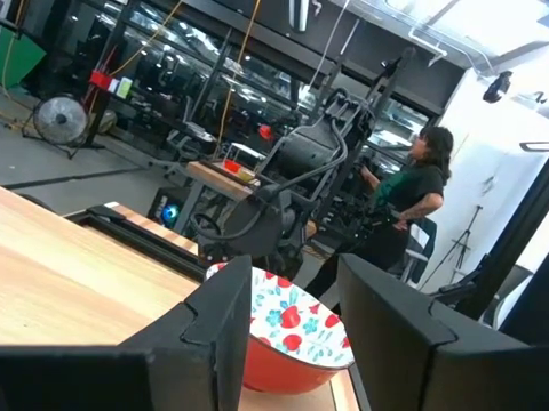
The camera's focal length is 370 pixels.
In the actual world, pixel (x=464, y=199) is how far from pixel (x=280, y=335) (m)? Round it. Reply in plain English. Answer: The estimated distance from pixel (x=280, y=335) to pixel (x=464, y=199) is 3.9 m.
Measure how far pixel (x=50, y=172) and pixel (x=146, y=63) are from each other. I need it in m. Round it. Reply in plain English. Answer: The straight-line distance between pixel (x=50, y=172) and pixel (x=146, y=63) is 1.8 m.
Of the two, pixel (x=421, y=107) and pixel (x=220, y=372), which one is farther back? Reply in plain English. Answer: Of the two, pixel (x=421, y=107) and pixel (x=220, y=372), the farther is pixel (x=421, y=107).
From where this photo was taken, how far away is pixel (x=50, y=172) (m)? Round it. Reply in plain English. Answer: Pixel (x=50, y=172) has a depth from the camera of 3.1 m.
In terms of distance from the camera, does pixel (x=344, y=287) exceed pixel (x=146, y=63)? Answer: No
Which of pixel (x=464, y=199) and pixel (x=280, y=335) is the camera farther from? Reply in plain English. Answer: Given pixel (x=464, y=199) and pixel (x=280, y=335), the farther one from the lens is pixel (x=464, y=199).
